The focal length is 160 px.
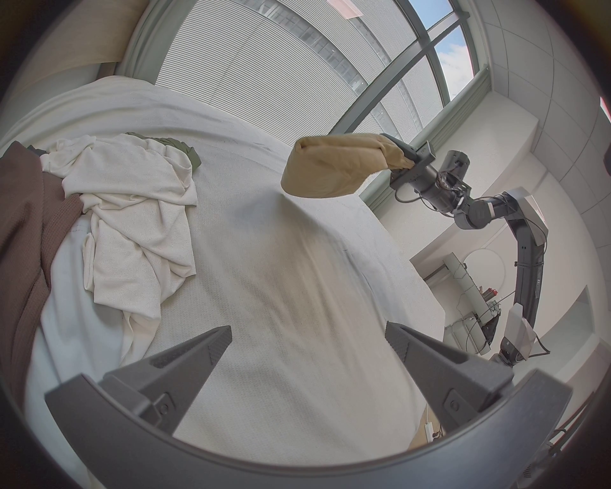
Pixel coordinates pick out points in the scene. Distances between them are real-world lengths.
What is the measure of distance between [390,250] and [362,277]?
0.491 metres

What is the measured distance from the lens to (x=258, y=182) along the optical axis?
385 mm

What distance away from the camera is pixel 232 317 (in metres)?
0.162

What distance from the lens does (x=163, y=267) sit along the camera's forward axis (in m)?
0.128

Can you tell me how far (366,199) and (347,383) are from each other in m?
1.862

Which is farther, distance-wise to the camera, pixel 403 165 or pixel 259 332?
pixel 403 165

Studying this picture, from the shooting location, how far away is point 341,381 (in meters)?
0.180

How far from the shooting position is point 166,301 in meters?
0.127

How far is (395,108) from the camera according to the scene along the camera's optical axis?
111.1cm

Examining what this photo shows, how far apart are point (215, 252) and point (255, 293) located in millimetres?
74

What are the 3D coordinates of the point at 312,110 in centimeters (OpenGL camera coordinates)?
(5.6, 103.6, -105.0)

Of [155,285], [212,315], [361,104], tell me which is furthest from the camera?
[361,104]

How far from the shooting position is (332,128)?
1230 mm

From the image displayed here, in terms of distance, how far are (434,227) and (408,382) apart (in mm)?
1885

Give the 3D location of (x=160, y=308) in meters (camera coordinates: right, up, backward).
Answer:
(-0.138, -0.061, -0.120)

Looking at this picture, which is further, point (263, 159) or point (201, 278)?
point (263, 159)

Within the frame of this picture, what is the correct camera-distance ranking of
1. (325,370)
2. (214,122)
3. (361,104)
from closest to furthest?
1. (325,370)
2. (214,122)
3. (361,104)

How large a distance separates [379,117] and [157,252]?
1738mm

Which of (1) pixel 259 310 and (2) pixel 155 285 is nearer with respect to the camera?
(2) pixel 155 285

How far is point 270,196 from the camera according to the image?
14.84 inches

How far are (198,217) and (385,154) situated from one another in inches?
11.37

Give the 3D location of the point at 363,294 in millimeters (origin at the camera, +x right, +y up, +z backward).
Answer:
(134, -113, -355)

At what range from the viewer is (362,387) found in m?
0.188
